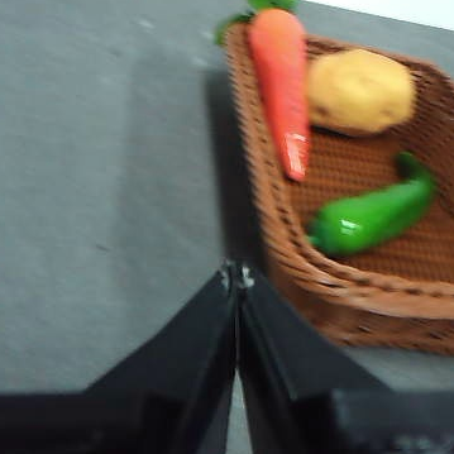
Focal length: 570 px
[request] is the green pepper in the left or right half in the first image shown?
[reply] Right.
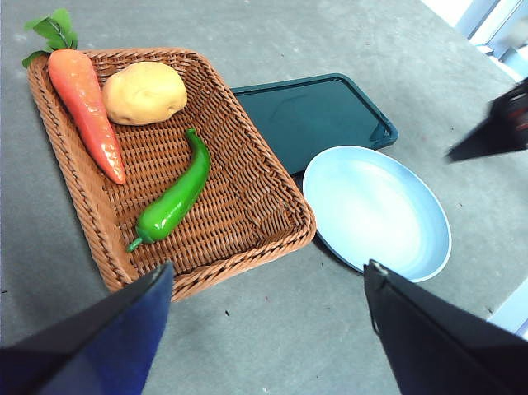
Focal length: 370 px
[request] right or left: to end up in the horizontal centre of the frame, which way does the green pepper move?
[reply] Right.
